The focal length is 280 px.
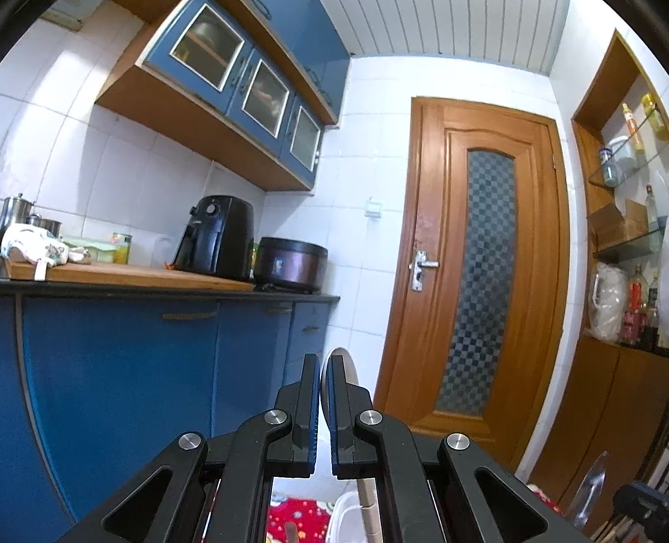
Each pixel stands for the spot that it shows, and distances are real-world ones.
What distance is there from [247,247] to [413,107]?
1.170 m

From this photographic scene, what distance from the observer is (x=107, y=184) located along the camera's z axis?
2.188 ft

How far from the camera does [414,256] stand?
123.7cm

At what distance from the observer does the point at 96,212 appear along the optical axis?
64.4 cm

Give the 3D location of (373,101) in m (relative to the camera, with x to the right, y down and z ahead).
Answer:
(0.235, -1.001, 1.405)

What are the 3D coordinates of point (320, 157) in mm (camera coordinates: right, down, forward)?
(-76, -641, 1468)

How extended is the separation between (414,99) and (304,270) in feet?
3.761

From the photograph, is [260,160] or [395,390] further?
[395,390]

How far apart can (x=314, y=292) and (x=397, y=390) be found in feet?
1.964

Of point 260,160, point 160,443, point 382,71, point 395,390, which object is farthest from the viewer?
point 382,71

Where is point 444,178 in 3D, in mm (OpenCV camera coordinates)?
(532, -456, 1224)

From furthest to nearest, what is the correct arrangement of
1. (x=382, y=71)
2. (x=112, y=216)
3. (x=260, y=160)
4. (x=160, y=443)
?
(x=382, y=71)
(x=260, y=160)
(x=112, y=216)
(x=160, y=443)

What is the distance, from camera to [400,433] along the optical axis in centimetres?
6.6

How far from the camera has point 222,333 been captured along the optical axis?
63.7 cm

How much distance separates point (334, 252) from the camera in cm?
139.0

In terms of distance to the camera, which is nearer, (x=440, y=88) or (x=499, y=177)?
(x=499, y=177)

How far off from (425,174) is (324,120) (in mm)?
644

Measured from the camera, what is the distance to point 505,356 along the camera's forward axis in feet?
3.478

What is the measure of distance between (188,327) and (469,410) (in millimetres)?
1227

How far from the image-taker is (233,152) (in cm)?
103.5

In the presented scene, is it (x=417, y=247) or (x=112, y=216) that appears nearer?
(x=112, y=216)

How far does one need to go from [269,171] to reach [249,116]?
372 mm

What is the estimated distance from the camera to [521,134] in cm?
110.8
